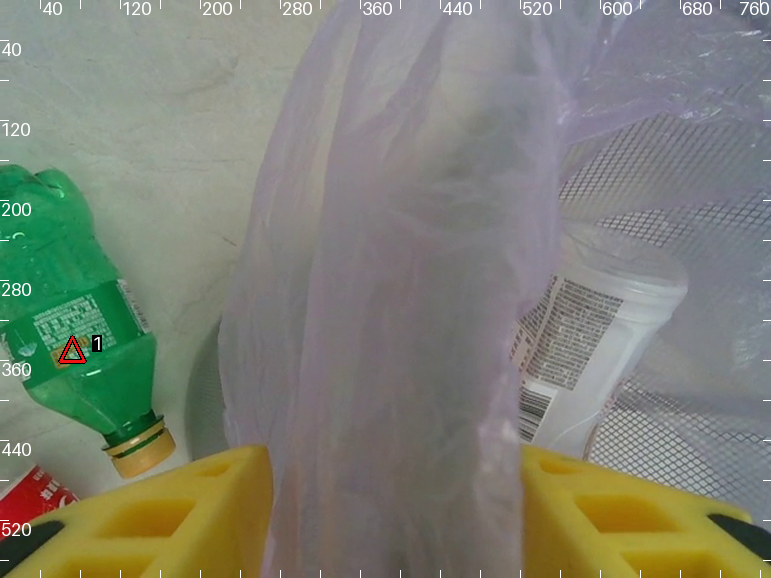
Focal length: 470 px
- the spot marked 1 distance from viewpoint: 21.8 cm
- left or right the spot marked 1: left
